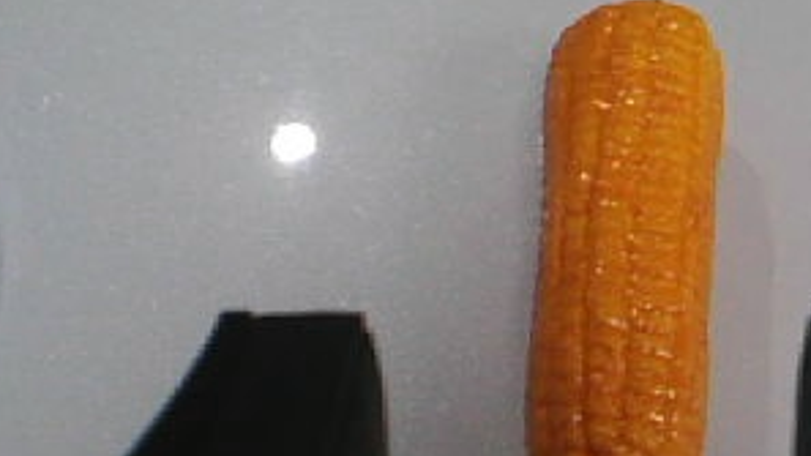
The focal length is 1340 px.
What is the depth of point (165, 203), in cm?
34.9
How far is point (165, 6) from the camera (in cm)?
38.6
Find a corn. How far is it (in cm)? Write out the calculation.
Position in the image: (632, 96)
Edges: (538, 292), (707, 302)
Size in pixels = √((707 − 538)² + (302 − 292)²) = 169 px
Actual size ≈ 3.6 cm
Distance = focal length × actual size ÷ size in pixels = 1340 × 3.6 ÷ 169 = 28.5 cm
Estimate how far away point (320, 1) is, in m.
0.39
